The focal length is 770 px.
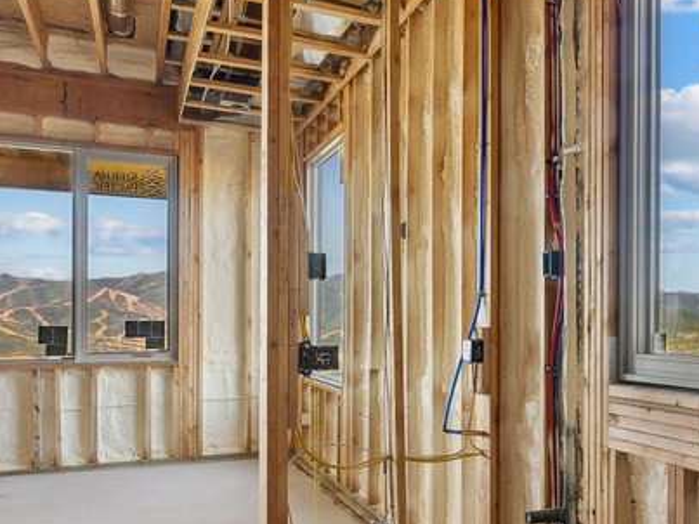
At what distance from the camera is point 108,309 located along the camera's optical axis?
267 inches

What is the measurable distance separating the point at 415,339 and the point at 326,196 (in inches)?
100

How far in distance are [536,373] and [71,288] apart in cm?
474

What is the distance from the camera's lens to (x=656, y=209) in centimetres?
216

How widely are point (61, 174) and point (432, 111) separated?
13.1ft

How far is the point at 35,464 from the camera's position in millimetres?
6481

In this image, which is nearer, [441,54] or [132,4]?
[441,54]

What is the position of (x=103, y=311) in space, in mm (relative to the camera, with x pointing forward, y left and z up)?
(6766, 1821, -421)

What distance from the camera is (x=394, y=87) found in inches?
117

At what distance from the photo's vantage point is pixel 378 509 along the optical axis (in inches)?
182

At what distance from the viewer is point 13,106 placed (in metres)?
6.60

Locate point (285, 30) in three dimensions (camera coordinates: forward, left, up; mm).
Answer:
(2918, 185, 802)

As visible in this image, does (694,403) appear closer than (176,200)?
Yes

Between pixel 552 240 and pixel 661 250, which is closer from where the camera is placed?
pixel 661 250

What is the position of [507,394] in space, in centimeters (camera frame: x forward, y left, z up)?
(297, -63, -53)

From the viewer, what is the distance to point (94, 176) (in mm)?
6778

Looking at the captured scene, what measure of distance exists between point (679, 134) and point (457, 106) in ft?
4.78

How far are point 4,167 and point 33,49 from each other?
905 mm

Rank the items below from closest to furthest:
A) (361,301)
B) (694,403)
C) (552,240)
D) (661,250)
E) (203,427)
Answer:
1. (694,403)
2. (661,250)
3. (552,240)
4. (361,301)
5. (203,427)

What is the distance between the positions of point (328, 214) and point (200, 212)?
121 cm

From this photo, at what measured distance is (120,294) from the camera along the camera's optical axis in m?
6.84

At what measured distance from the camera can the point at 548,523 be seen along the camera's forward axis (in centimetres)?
251

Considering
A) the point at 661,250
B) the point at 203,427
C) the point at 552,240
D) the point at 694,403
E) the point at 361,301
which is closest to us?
the point at 694,403
